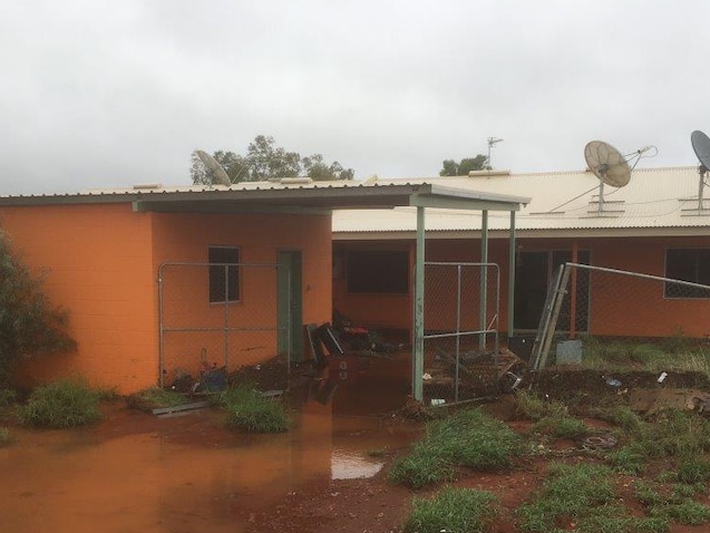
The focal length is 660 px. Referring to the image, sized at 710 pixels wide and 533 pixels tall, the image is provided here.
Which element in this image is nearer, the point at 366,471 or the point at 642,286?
the point at 366,471

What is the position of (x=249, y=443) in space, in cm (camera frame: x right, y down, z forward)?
(-113, 189, 709)

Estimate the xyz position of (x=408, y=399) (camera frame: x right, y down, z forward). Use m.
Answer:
(0.66, 1.65, 8.18)

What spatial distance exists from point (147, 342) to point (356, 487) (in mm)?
4321

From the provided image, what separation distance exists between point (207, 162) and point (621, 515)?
8.79 metres

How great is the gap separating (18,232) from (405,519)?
7331 millimetres

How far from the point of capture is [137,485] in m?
5.76

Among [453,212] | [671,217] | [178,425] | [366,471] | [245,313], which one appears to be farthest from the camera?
[453,212]

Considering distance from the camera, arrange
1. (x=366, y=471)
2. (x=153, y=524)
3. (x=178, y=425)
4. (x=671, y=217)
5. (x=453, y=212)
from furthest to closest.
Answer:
(x=453, y=212), (x=671, y=217), (x=178, y=425), (x=366, y=471), (x=153, y=524)

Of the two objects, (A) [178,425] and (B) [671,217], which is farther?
(B) [671,217]

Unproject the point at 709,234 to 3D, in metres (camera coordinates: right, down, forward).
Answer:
(6.57, -0.59, 12.15)

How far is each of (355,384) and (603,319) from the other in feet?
22.1

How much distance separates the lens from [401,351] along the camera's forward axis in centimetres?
1353

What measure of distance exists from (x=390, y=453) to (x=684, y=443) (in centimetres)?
271

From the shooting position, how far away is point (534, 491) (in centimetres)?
513

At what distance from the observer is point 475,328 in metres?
15.5

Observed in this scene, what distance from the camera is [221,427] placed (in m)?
7.69

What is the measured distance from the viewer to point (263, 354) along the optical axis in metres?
11.1

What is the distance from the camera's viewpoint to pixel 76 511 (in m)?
5.16

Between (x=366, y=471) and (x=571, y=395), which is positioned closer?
(x=366, y=471)

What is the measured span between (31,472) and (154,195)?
12.2ft

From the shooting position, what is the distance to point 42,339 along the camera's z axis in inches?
346

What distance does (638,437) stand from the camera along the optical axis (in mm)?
6221
